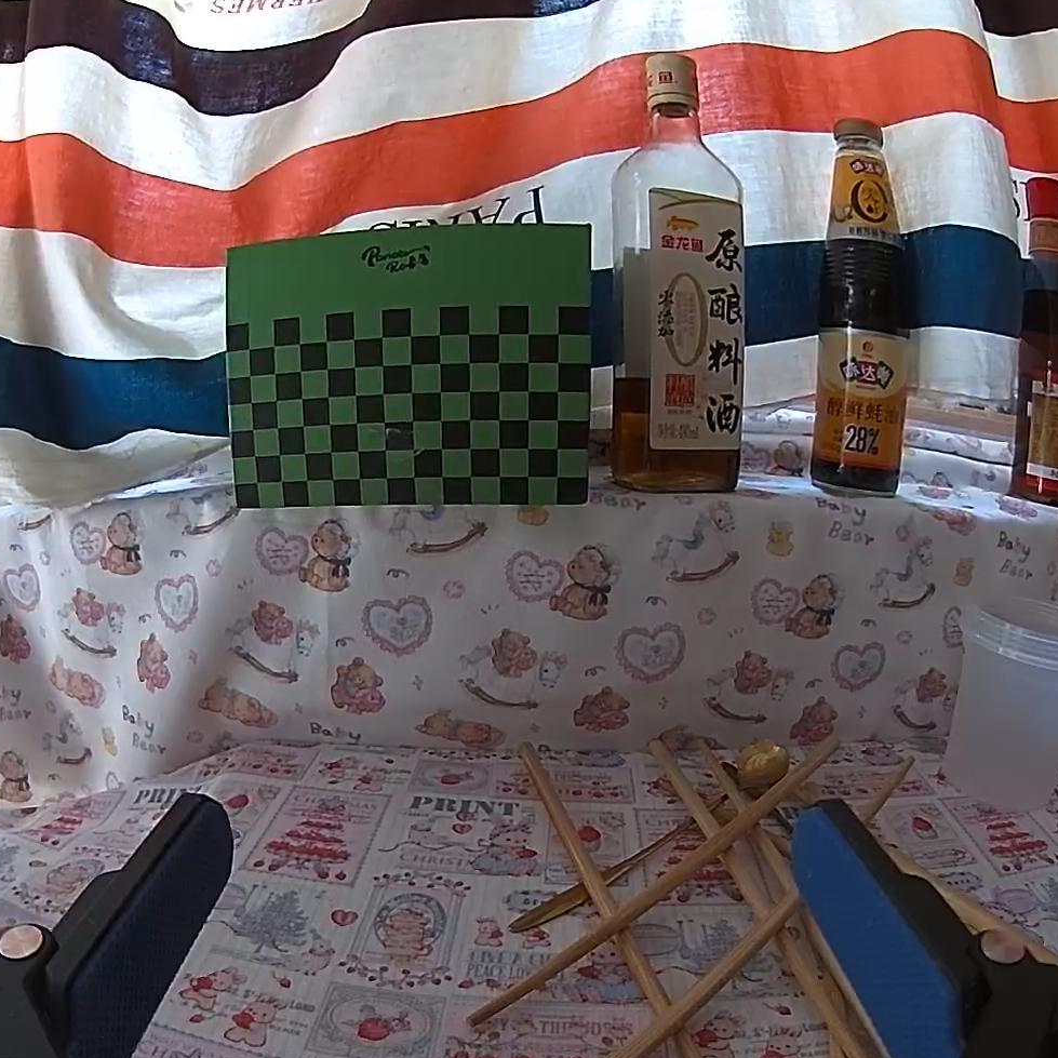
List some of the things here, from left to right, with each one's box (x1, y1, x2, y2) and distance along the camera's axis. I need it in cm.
1. green checkered box: [226, 225, 591, 508], 28.7 cm
2. clear glass cooking wine bottle: [610, 53, 746, 492], 29.2 cm

